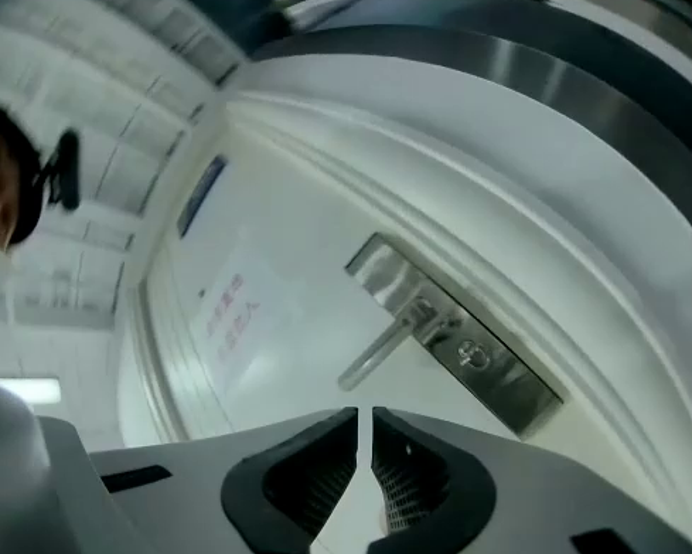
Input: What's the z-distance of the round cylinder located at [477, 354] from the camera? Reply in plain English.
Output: About 7.8 inches.
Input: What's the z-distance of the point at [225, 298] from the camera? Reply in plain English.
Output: About 16.6 inches.
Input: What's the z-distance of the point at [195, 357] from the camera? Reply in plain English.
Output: About 17.3 inches.
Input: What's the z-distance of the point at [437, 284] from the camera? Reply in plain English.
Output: About 9.5 inches.
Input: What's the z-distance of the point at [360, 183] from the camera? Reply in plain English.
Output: About 11.4 inches.
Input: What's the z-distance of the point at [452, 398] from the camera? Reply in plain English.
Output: About 8.1 inches.
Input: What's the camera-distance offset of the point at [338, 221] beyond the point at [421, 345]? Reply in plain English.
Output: Around 3.8 inches, I think.
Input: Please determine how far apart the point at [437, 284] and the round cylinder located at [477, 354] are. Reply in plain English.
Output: Roughly 3.7 inches.
